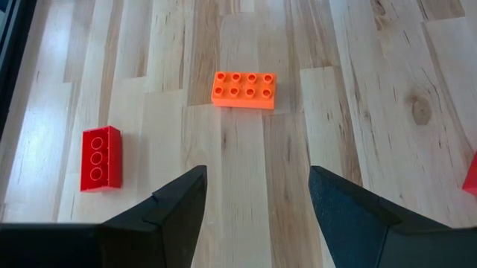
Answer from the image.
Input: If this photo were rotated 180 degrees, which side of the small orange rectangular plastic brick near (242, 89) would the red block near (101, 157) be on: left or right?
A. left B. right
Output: B
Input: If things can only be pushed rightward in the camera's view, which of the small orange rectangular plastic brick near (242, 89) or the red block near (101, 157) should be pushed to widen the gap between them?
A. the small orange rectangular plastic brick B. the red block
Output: A
